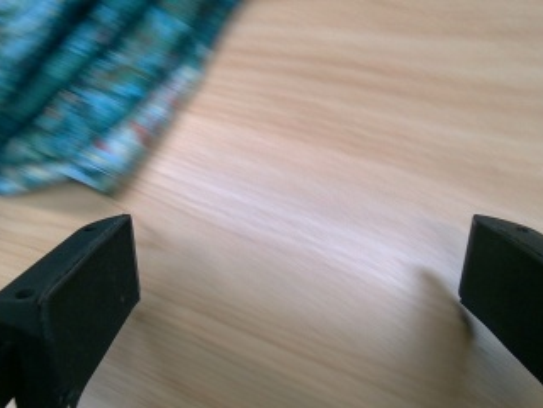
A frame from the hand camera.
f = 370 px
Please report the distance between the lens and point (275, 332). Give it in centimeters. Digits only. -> 9.8
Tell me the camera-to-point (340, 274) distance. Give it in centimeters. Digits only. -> 10.5
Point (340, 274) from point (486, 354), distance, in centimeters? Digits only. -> 4.1
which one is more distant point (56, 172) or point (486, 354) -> point (56, 172)
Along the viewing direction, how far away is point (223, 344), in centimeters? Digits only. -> 9.6
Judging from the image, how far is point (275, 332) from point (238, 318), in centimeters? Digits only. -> 1.1
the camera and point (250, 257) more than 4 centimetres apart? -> Yes.
